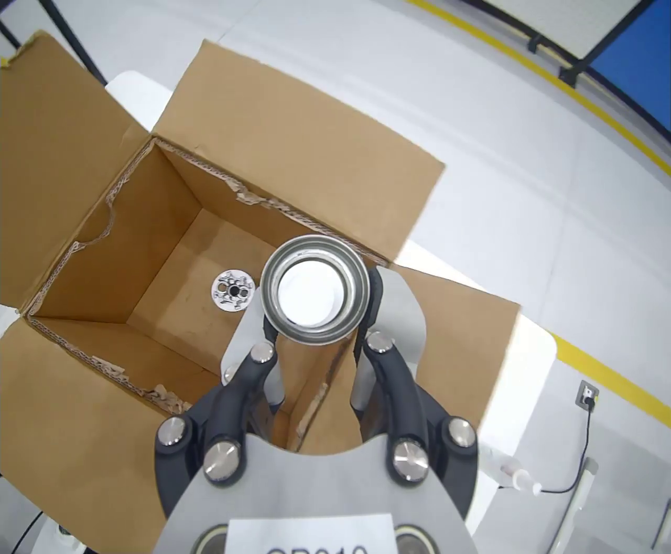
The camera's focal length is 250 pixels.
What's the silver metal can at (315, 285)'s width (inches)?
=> approx. 1.7 inches
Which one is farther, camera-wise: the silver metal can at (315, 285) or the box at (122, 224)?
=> the box
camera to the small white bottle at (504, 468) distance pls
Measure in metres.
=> approx. 0.307 metres
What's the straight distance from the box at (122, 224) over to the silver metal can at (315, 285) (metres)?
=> approx. 0.312 metres
